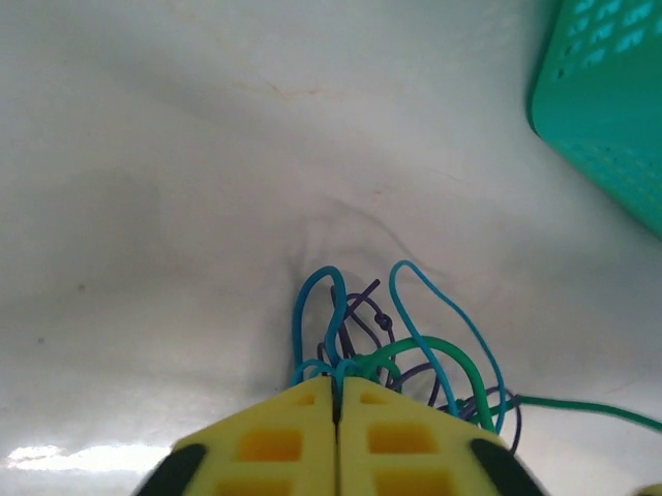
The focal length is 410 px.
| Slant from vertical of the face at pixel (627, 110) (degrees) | 17 |
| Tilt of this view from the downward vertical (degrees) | 29 |
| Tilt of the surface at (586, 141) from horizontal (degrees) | 75 |
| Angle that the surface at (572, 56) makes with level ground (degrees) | 79 |
